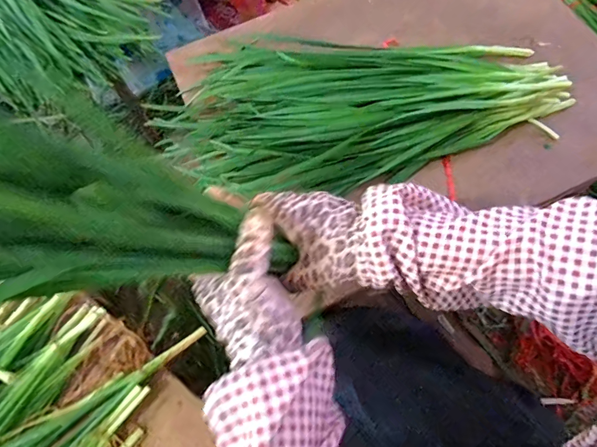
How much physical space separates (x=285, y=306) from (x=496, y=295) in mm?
176

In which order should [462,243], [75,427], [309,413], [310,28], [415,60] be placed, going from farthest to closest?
1. [310,28]
2. [415,60]
3. [75,427]
4. [462,243]
5. [309,413]

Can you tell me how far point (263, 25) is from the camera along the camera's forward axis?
2.196ft

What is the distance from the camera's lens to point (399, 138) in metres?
0.511

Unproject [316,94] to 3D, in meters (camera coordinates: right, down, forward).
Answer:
(0.025, -0.168, 0.540)

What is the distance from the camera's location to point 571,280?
0.953ft

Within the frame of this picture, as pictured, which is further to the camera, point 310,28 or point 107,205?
point 310,28

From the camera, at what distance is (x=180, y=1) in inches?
42.26

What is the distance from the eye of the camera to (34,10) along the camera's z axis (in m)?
0.672

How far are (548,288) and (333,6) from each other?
0.553 metres

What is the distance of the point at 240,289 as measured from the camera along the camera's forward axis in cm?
28.9

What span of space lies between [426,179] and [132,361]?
0.430m

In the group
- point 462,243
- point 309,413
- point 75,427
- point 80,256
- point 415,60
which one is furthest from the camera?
point 415,60

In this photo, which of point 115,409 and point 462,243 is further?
point 115,409

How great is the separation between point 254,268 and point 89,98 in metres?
0.519

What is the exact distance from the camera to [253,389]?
0.878ft

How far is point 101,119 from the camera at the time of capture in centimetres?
64.0

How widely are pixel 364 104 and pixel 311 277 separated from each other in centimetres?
27.3

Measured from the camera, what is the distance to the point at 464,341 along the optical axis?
793 mm

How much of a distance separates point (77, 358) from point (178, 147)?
0.288 metres

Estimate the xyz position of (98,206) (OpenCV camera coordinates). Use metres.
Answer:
(-0.115, -0.010, 0.249)

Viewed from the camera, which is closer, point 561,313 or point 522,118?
point 561,313

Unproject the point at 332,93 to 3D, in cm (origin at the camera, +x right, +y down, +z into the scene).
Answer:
(4.5, -16.8, 53.5)
